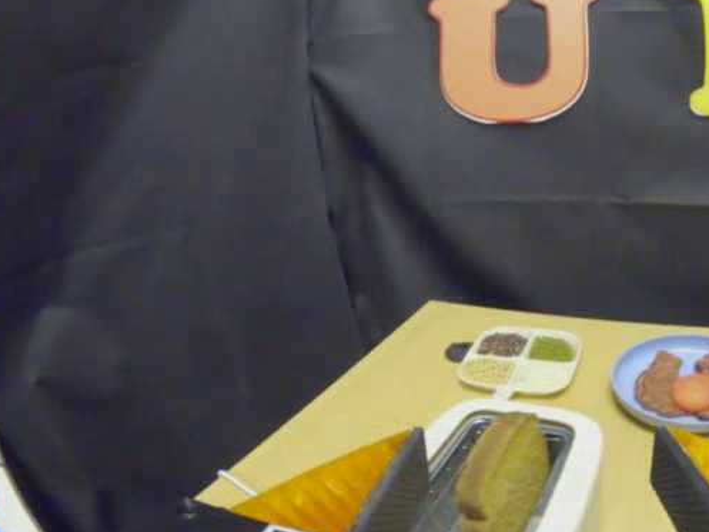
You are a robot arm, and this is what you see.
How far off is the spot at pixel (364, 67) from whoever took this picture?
0.85 m.
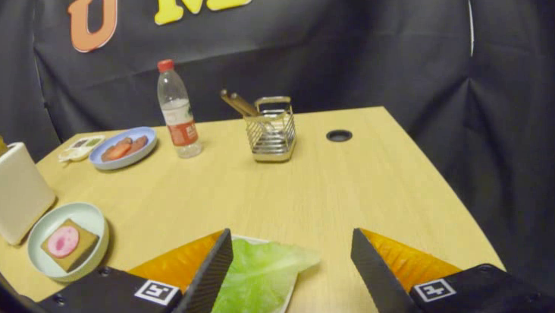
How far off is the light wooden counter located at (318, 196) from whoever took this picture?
0.36 m.
